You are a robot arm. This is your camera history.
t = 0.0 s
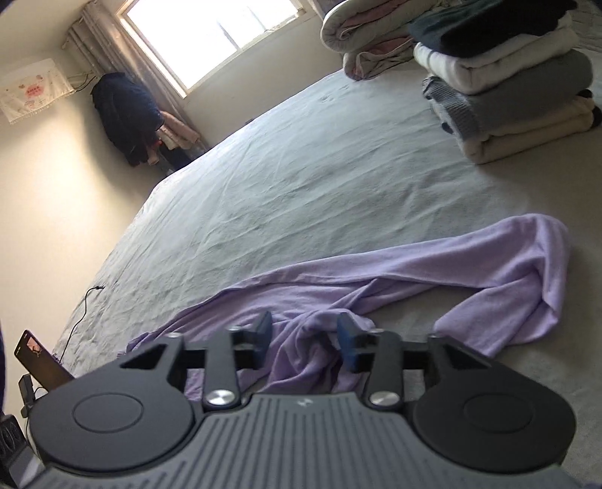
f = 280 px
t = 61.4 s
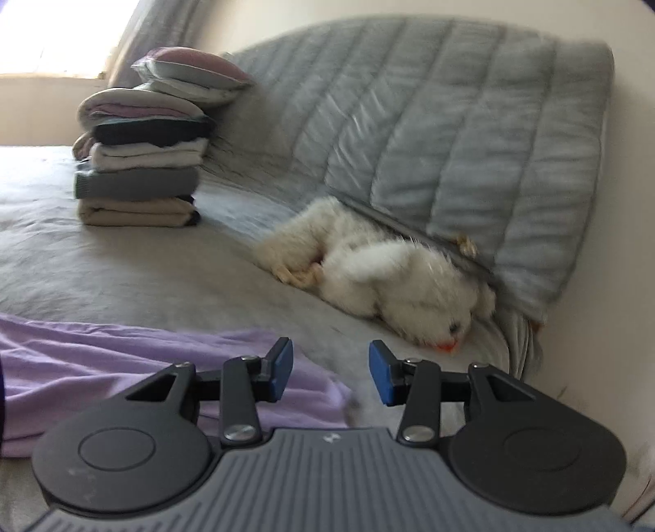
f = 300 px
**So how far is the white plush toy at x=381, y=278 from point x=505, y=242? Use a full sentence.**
The white plush toy at x=381, y=278 and point x=505, y=242 sit about 26.5 centimetres from each other.

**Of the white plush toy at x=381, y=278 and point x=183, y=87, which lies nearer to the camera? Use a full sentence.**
Of the white plush toy at x=381, y=278 and point x=183, y=87, the camera is closer to the white plush toy at x=381, y=278.

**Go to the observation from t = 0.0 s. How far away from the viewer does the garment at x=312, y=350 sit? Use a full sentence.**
The z-distance from the camera to the garment at x=312, y=350 is 16.8 centimetres.

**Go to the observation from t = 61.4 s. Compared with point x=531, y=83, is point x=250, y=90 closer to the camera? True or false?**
false

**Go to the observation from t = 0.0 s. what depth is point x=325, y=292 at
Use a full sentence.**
The camera depth at point x=325, y=292 is 24.4 centimetres.

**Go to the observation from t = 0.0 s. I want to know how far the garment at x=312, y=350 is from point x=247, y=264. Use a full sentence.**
The Euclidean distance from the garment at x=312, y=350 to point x=247, y=264 measures 21.5 centimetres.

